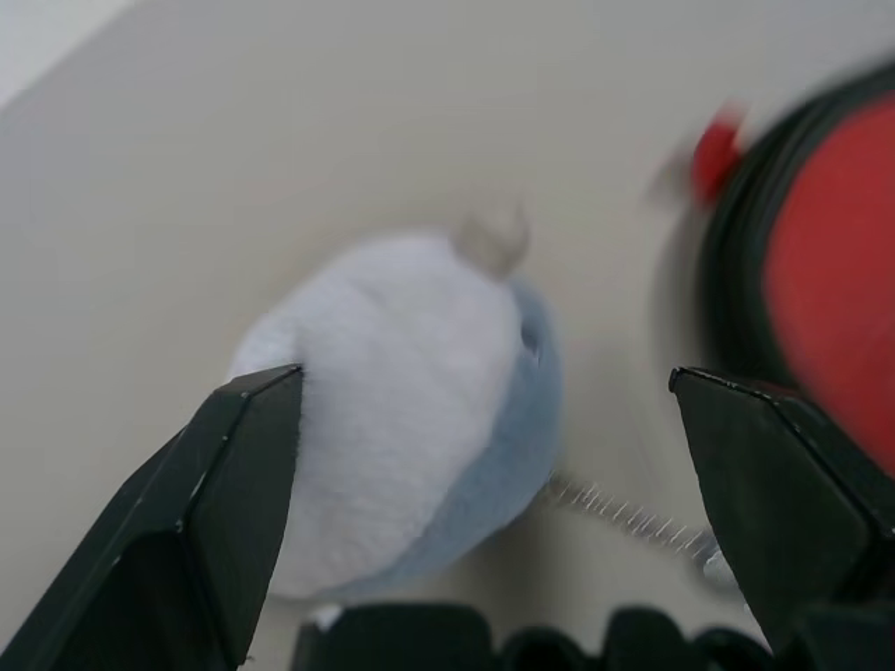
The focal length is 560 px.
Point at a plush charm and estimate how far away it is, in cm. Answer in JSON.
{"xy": [406, 462], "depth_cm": 9.7}
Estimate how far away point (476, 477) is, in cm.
11.0
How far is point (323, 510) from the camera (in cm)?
9.9
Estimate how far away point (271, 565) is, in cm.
8.2
